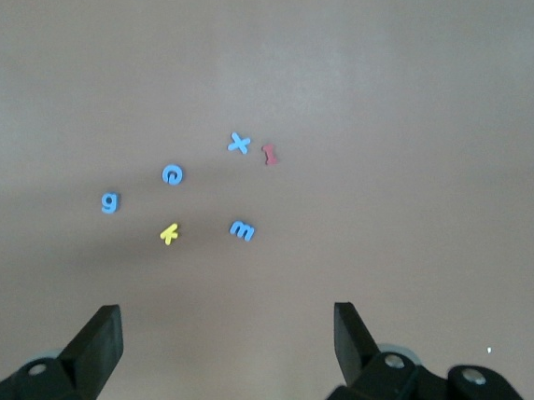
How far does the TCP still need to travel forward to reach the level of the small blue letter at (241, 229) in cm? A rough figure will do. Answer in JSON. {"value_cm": 43}
